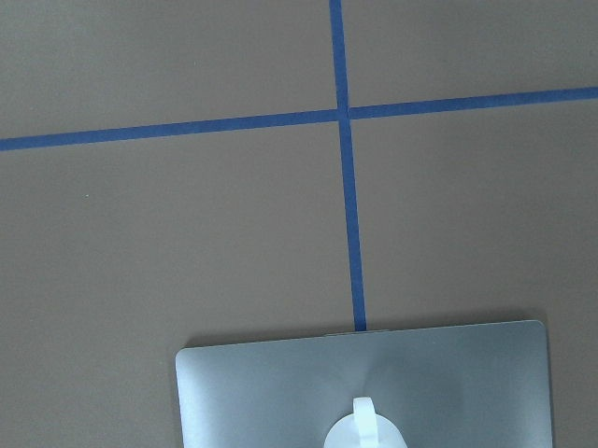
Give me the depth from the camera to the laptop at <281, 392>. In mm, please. 362
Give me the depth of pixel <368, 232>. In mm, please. 367
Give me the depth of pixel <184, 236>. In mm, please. 371
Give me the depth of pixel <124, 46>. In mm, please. 365
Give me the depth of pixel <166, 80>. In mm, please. 365
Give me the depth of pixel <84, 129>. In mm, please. 369
